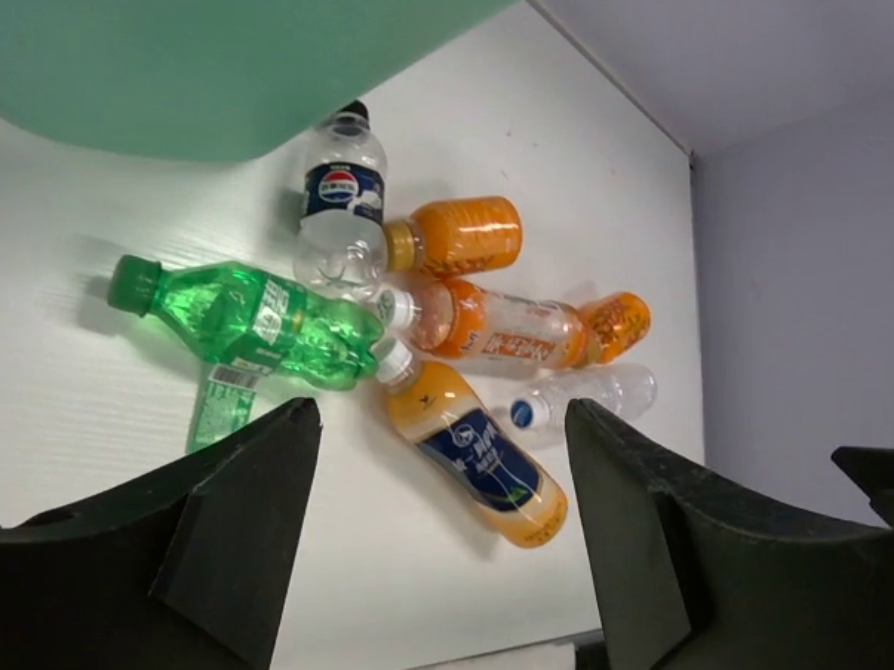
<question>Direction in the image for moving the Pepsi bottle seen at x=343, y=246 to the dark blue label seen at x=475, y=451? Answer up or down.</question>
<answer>down</answer>
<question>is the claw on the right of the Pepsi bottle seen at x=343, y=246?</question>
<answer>Yes.</answer>
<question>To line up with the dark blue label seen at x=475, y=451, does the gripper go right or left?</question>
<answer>right</answer>
